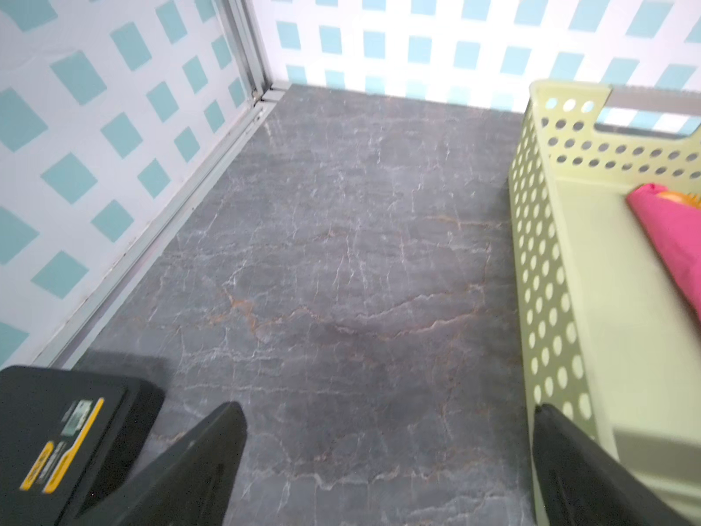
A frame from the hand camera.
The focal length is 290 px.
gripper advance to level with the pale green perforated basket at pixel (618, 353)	9cm
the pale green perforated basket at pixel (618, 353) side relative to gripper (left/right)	right
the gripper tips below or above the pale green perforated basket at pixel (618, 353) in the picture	below
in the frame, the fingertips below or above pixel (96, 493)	above
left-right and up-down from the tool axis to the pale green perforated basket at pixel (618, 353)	right by 16cm, down by 6cm
